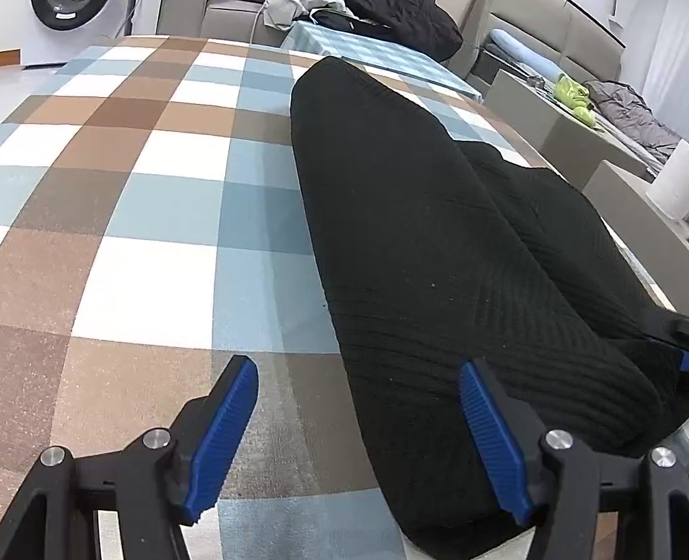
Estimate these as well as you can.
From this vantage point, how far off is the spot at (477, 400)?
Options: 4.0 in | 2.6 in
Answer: 4.0 in
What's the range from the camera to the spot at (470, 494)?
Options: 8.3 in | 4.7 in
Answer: 4.7 in
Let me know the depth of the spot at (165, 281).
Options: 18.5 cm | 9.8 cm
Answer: 18.5 cm
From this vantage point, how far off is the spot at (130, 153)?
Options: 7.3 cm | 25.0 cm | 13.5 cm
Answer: 25.0 cm
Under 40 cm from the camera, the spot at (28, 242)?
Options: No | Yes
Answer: Yes
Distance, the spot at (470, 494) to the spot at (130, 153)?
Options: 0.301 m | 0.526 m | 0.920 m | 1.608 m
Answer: 0.301 m
